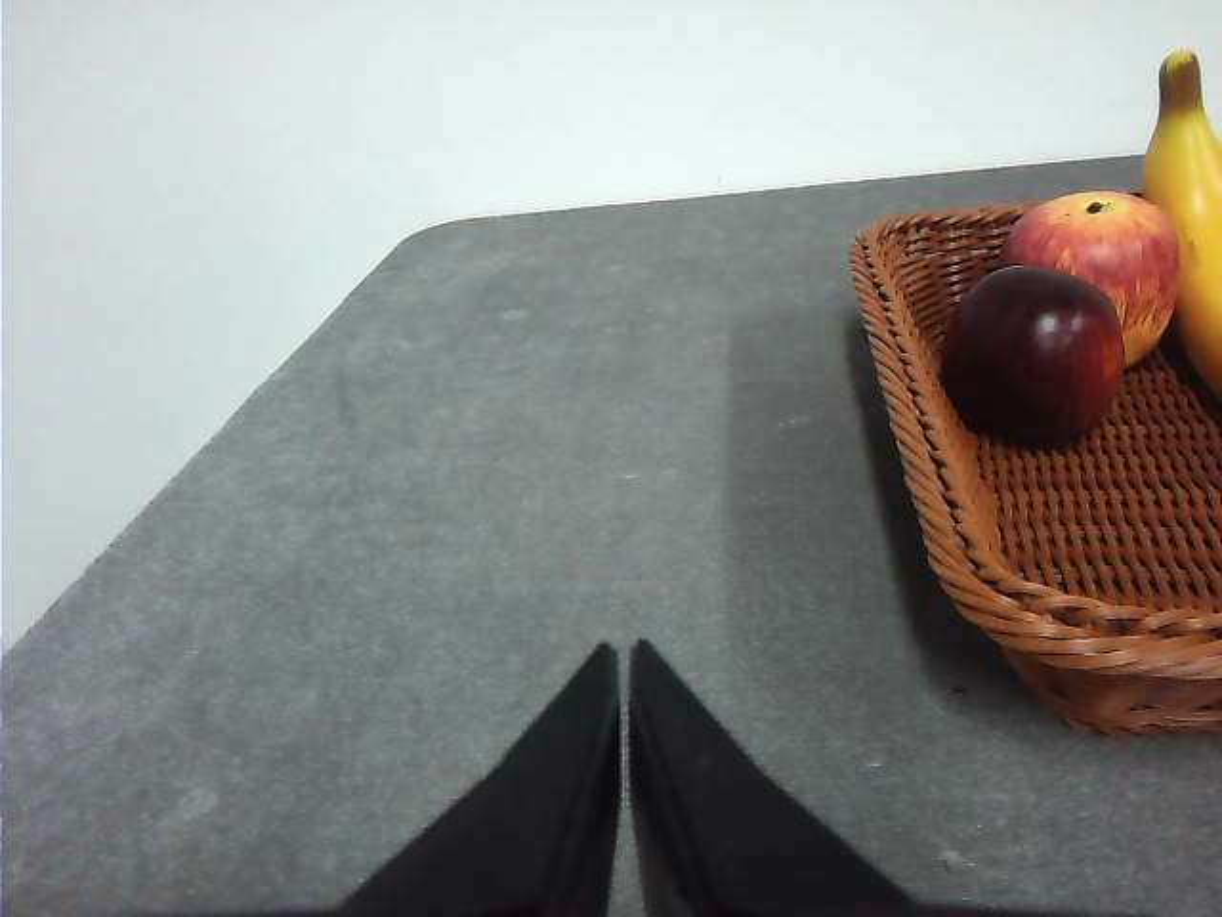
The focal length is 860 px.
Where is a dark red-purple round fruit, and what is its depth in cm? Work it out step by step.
Pixel: (1033, 352)
Edges: (1012, 441), (1055, 270)
Apparent span = √((1055 - 1012)² + (441 - 270)²) = 176 px
Real span ≈ 6.5 cm
Distance = focal length · real span / apparent span = 860 · 6.5 / 176 = 31.8 cm
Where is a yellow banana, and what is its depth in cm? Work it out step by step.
Pixel: (1186, 151)
Edges: (1182, 50), (1182, 342)
Apparent span = 342 - 50 = 292 px
Real span ≈ 12.2 cm
Distance = focal length · real span / apparent span = 860 · 12.2 / 292 = 35.9 cm
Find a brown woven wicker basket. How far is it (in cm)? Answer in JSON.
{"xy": [1079, 553], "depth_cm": 28.9}
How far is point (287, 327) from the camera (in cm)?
80.5
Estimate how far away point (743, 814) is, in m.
0.08
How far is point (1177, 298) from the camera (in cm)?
36.2
